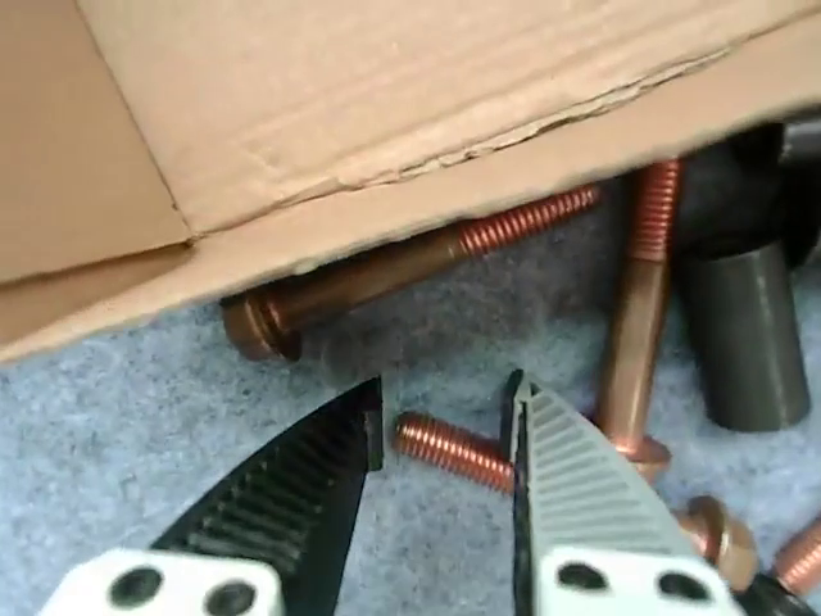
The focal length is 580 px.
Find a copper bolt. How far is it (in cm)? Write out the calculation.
Pixel: (263, 320)
Opposite edges: (232, 339), (551, 227)
Size in pixels = √((551 - 232)² + (339 - 227)²) = 338 px
Actual size ≈ 6.0 cm
Depth = focal length · actual size / size in pixels = 580 · 6.0 / 338 = 10.3 cm
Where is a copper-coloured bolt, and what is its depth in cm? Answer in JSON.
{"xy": [722, 539], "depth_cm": 10.9}
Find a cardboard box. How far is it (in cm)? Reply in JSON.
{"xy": [203, 148], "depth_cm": 10.2}
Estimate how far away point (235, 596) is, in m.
0.07
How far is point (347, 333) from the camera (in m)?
0.11
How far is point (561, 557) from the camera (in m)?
0.07
